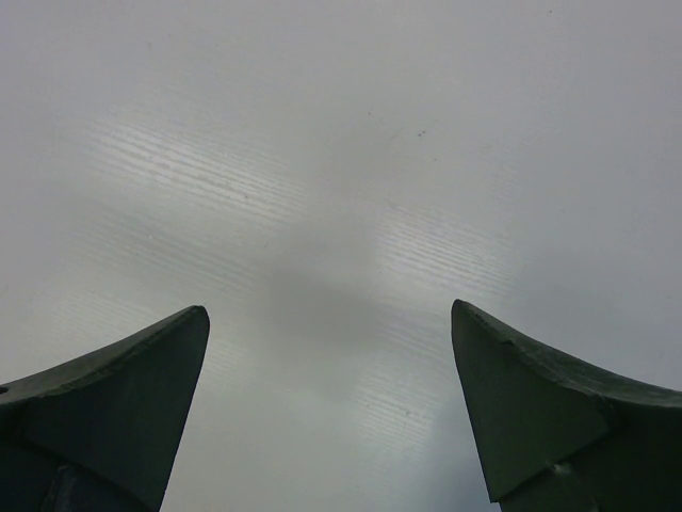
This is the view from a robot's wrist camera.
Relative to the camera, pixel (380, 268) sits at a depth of 283 millimeters.
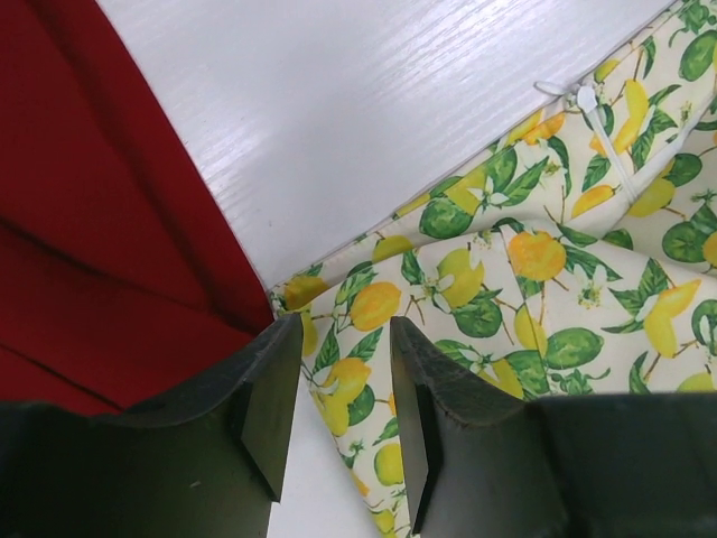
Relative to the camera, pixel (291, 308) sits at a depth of 193 millimeters.
